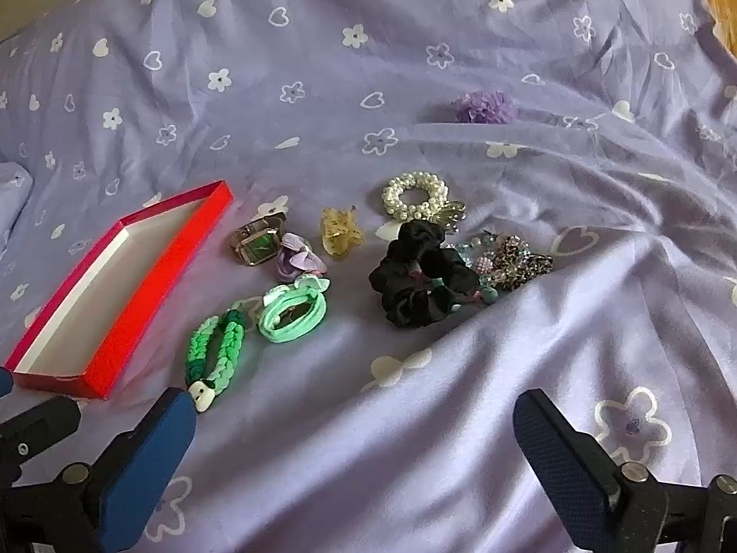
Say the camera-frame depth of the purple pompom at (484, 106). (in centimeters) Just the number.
39.5

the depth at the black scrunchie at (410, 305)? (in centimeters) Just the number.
21.8

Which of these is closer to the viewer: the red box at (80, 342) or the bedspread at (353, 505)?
bedspread

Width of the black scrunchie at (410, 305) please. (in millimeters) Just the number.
53

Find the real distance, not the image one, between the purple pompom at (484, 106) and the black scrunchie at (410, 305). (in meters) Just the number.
0.299

